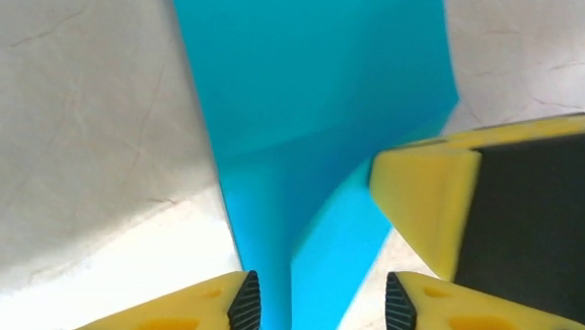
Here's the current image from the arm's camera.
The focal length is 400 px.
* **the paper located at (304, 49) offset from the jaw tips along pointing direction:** 5.7 cm
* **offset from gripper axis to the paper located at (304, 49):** left by 0.5 cm and up by 4.3 cm
